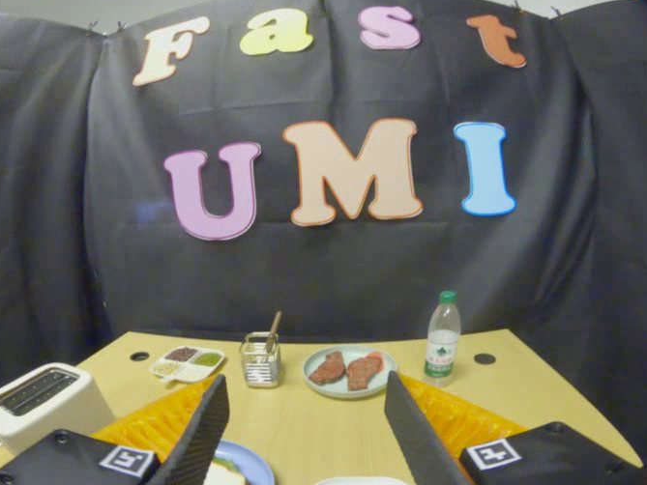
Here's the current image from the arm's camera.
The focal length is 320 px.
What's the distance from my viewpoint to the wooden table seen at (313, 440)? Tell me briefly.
About 42.9 cm.
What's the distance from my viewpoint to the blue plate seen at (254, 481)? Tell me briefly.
About 30.7 cm.
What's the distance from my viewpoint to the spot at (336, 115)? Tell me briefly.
About 75.8 cm.
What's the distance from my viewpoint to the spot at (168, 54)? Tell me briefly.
About 75.1 cm.
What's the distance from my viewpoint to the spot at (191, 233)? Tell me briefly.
About 83.5 cm.
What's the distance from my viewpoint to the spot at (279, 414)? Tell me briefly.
About 49.9 cm.
